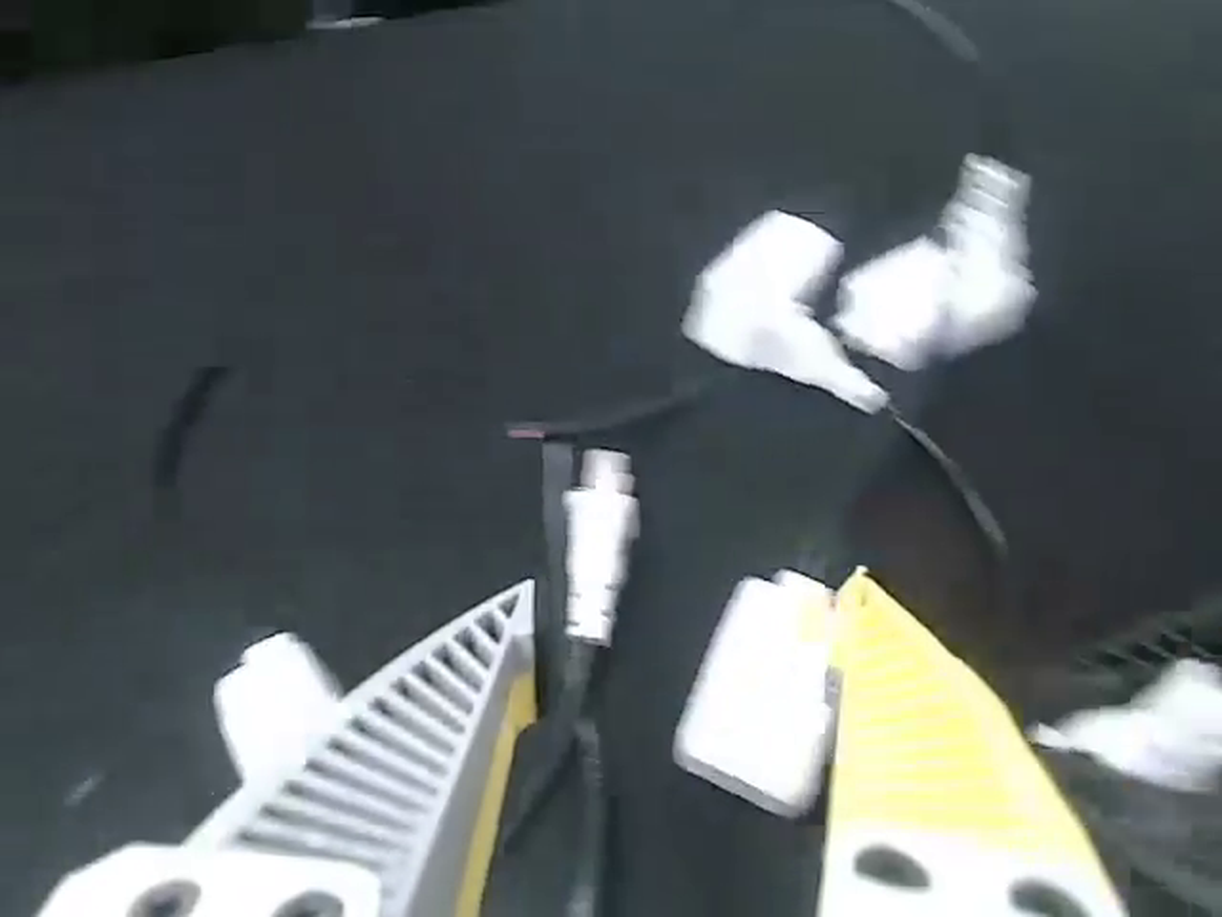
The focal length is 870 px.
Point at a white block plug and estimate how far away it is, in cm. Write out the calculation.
Location: (755, 705)
Opposite edges: (734, 794), (817, 580)
Size in pixels = sqrt((817 - 734)^2 + (794 - 580)^2) = 230 px
Real size ≈ 5.9 cm
Distance = focal length * real size / size in pixels = 870 * 5.9 / 230 = 22.3 cm
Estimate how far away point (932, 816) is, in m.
0.083
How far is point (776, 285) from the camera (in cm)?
26.6
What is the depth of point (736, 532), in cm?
25.0
